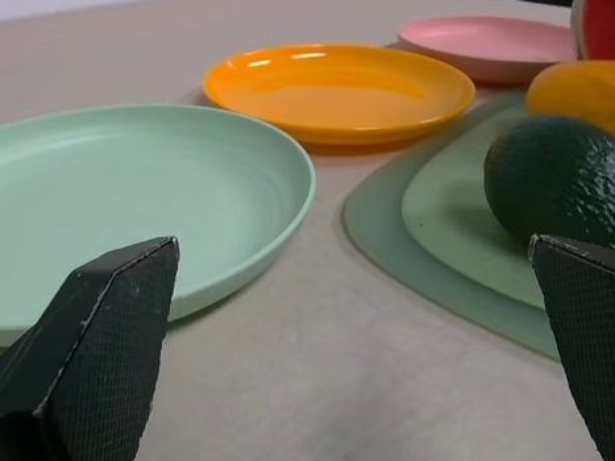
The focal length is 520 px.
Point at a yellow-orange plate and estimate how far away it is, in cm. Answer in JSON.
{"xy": [374, 88], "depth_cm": 38.8}
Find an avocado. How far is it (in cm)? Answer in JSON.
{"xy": [561, 177], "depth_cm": 18.0}
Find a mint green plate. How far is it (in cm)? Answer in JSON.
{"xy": [5, 210], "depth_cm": 23.7}
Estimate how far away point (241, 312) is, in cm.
17.8
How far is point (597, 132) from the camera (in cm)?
19.0
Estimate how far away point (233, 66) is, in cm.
37.6
